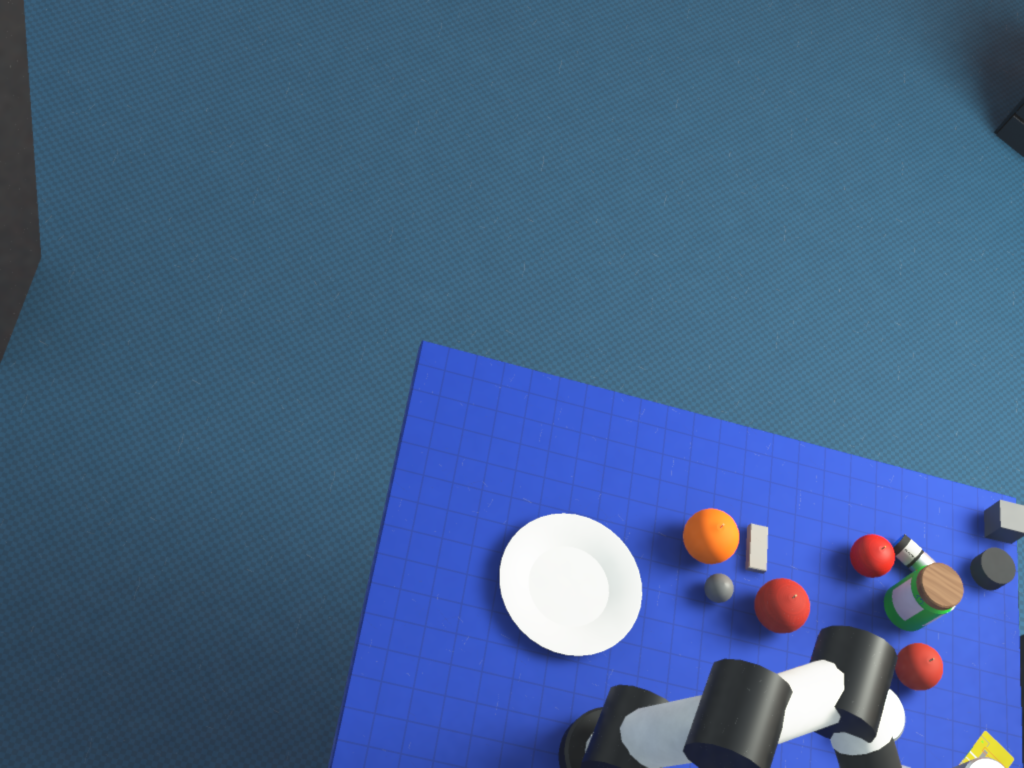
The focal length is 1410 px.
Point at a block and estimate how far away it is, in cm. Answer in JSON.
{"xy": [756, 548], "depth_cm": 197.4}
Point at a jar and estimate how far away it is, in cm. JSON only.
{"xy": [923, 596], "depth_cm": 190.7}
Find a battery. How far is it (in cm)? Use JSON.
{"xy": [911, 553], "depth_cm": 201.4}
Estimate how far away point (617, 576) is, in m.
1.905
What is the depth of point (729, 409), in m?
2.922
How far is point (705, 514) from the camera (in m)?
1.922
